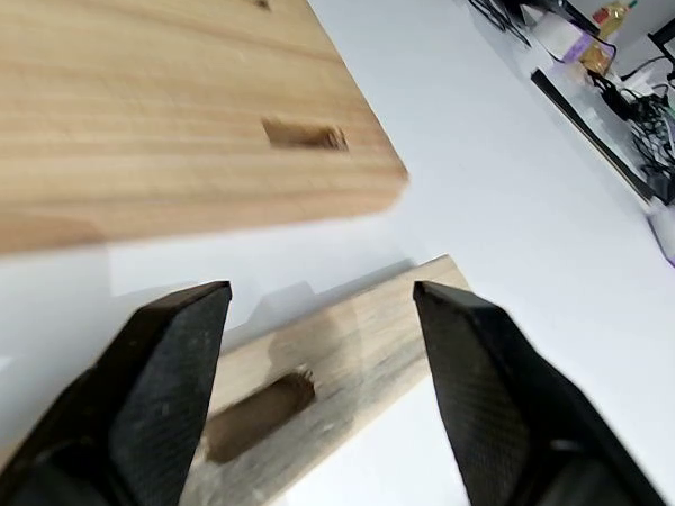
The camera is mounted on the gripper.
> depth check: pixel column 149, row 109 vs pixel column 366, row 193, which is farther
pixel column 366, row 193
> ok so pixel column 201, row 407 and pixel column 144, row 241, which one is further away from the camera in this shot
pixel column 144, row 241
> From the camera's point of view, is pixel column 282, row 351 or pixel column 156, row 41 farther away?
pixel column 156, row 41
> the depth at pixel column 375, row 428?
approx. 0.113 meters
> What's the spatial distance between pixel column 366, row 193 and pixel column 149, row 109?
approx. 0.090 meters
